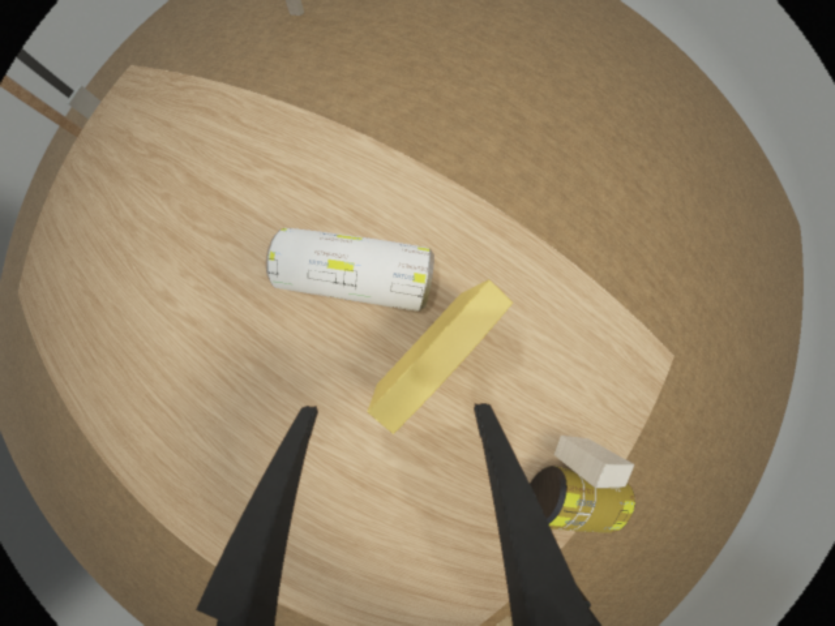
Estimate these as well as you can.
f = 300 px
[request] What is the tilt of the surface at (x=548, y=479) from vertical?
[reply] around 0°
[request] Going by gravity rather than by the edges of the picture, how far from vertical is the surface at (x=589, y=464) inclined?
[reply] around 0°
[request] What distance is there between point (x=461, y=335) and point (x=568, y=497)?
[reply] around 19.1cm
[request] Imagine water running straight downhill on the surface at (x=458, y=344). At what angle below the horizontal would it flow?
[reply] around 0°
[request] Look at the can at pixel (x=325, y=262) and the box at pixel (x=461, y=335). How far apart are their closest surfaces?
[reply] around 1.6cm
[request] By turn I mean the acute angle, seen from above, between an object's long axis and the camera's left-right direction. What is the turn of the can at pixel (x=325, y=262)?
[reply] around 9°
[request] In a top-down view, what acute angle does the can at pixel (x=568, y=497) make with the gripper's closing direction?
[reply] around 25°
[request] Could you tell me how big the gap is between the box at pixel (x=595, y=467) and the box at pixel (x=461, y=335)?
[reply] around 16.3cm
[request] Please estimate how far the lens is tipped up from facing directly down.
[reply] around 4°
